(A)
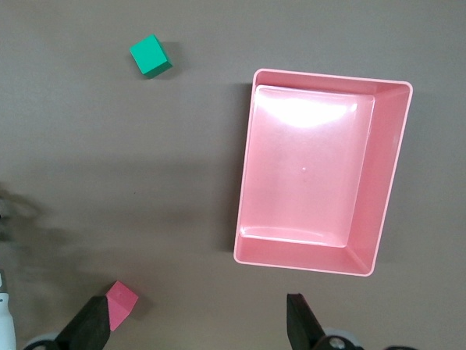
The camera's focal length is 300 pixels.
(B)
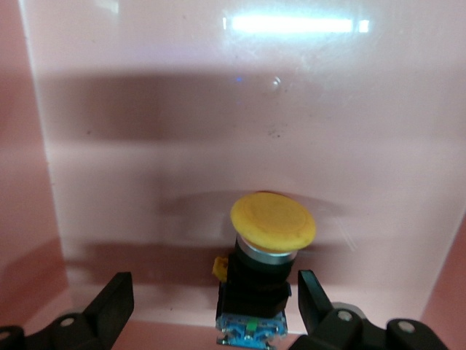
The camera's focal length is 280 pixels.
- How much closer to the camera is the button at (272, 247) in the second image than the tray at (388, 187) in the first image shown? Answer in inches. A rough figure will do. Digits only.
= 14
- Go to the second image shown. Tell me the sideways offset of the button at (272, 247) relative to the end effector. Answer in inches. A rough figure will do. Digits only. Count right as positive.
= +1
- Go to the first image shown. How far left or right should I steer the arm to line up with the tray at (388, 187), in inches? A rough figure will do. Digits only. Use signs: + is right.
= +11
